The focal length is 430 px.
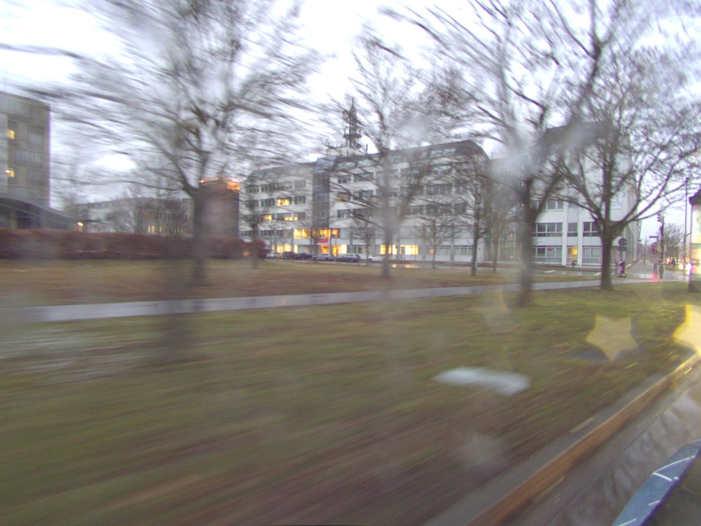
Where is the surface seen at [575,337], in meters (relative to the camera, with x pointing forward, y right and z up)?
(7.68, 3.77, -1.21)

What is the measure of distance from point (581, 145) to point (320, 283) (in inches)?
406

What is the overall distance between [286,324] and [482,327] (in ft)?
11.9

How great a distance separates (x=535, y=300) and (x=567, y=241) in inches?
2478

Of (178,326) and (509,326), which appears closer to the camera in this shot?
(178,326)

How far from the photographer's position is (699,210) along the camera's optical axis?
21.3 m

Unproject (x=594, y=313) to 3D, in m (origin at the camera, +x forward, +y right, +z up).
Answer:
(10.70, 5.71, -1.14)

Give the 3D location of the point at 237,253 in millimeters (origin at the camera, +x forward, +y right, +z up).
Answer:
(38669, -10225, 818)

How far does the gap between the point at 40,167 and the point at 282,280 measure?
1024cm

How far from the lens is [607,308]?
38.7 ft

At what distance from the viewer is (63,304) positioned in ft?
31.5

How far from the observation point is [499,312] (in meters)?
10.4

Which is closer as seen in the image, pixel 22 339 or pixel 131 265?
pixel 22 339

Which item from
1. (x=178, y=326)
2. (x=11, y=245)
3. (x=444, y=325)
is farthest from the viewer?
(x=11, y=245)

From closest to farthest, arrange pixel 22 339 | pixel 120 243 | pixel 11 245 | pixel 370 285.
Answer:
pixel 22 339 < pixel 370 285 < pixel 11 245 < pixel 120 243

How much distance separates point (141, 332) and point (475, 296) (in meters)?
10.4

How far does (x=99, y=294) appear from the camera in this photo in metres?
11.9

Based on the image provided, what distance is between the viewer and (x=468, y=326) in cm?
834

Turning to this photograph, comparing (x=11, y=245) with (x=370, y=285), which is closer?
(x=370, y=285)

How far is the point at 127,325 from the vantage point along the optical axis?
7356 millimetres

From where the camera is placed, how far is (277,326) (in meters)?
7.69

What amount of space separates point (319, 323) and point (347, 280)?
12.5 metres

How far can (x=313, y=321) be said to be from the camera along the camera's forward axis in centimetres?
839
